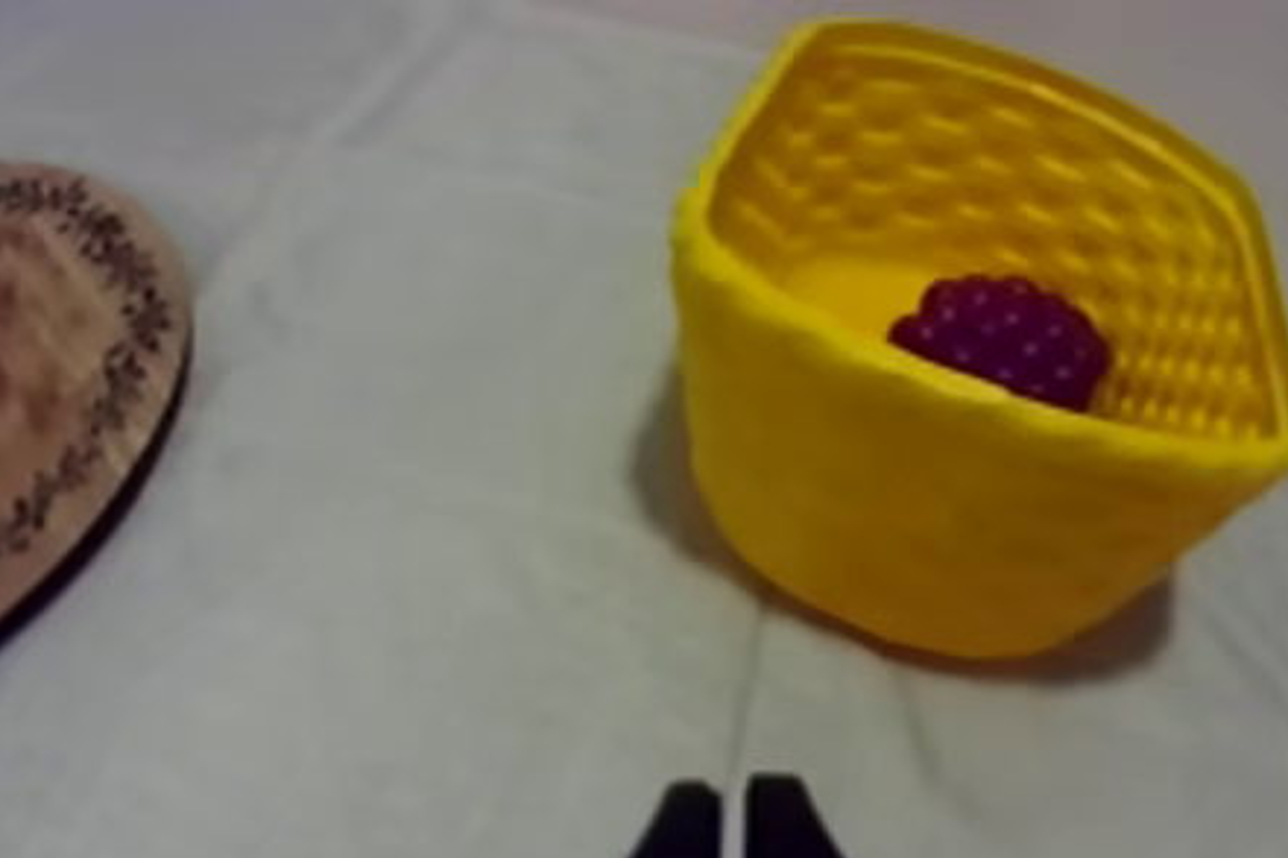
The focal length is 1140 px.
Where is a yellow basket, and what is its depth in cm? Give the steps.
Position in the image: (935, 543)
Edge pixels: (690, 185), (1230, 515)
Size in the image = √((1230 − 690)² + (515 − 185)²) = 633 px
True size ≈ 16.1 cm
Distance = focal length × true size / size in the image = 1140 × 16.1 / 633 = 29.0 cm
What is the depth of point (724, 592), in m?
0.334
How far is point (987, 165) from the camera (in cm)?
42.2
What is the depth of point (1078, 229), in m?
0.427
